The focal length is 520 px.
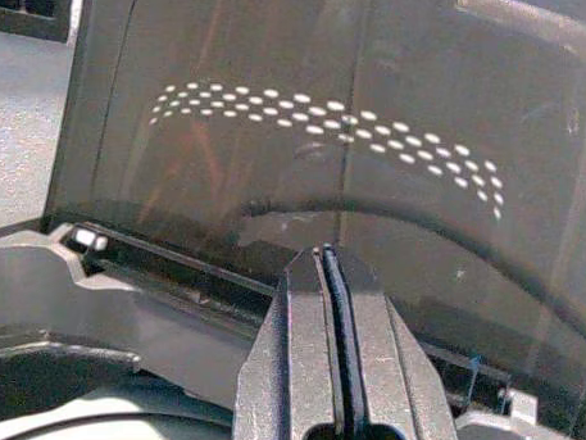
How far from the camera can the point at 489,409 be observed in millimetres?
316

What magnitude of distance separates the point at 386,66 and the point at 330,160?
0.075 metres

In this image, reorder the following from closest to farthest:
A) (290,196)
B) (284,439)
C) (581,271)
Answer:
(284,439) → (581,271) → (290,196)

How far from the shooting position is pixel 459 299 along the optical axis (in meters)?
0.347

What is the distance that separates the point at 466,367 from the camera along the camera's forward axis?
331 mm

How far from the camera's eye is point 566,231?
0.317 meters

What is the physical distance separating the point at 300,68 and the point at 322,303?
0.302 meters

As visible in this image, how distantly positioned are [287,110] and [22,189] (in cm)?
41.9

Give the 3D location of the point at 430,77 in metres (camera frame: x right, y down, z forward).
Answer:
(0.089, -0.092, 0.336)

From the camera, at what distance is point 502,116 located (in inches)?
12.74

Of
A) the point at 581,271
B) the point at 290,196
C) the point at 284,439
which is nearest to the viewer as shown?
the point at 284,439

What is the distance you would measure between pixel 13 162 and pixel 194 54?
34.1 cm

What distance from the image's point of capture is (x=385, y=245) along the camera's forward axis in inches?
14.25

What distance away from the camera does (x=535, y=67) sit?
1.033 ft

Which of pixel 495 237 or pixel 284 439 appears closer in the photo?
pixel 284 439

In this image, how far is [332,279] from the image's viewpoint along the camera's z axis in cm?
9.2

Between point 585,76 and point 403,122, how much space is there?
0.352 ft

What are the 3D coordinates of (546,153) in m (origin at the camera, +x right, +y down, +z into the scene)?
(0.153, -0.040, 0.317)

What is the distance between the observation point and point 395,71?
0.343 metres

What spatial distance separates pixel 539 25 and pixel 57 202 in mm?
396

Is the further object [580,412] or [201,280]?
[201,280]

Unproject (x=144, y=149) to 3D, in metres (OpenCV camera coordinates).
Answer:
(-0.121, -0.058, 0.417)

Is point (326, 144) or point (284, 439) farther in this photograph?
point (326, 144)
